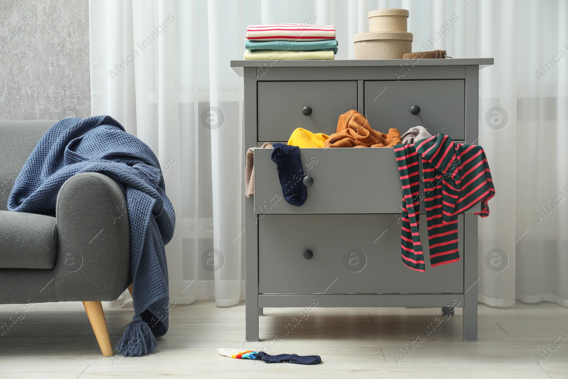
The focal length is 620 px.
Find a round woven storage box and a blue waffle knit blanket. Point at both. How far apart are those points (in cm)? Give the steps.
Round woven storage box: at (382, 45), depth ~ 233.5 cm
Blue waffle knit blanket: at (141, 204), depth ~ 215.3 cm
Difference in the image plane ~ 104.9 cm
Depth difference = 233.5 - 215.3 = 18.2 cm
Straight-line distance = sqrt(difference in the image plane**2 + depth difference**2) = sqrt(104.9**2 + 18.2**2) = 106.5 cm
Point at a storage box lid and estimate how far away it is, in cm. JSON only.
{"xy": [383, 36], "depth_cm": 232.5}
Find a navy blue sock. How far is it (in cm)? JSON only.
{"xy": [289, 358], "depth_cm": 210.5}
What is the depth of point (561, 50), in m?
2.743
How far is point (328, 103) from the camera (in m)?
2.282
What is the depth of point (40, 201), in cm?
224.4
